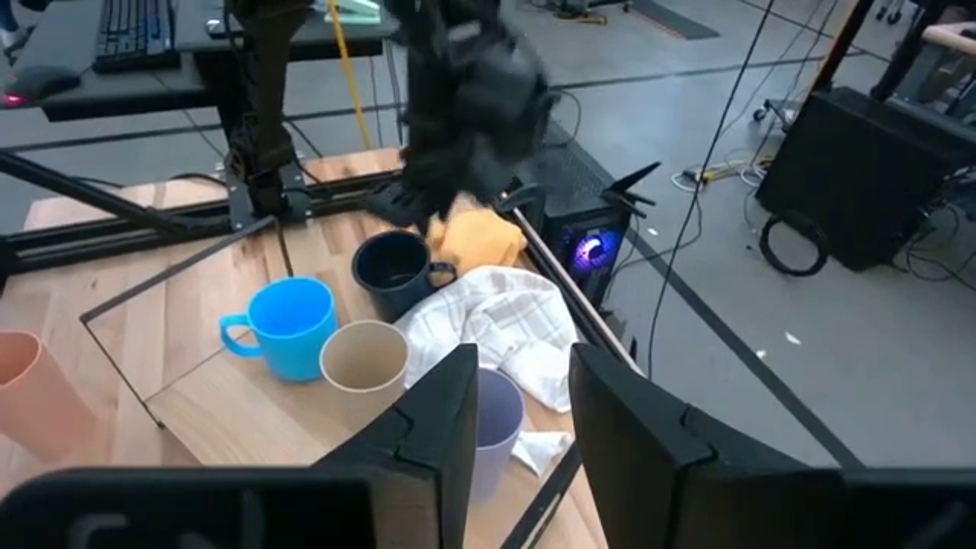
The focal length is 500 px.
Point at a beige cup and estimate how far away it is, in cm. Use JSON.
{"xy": [363, 351], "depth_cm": 50.1}
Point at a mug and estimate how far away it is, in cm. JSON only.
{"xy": [290, 317], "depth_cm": 56.4}
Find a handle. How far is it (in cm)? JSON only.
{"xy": [232, 319], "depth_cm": 51.2}
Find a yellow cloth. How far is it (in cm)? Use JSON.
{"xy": [476, 241], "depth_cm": 73.4}
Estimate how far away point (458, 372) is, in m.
0.09
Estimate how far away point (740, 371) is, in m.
1.74
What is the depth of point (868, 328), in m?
1.94
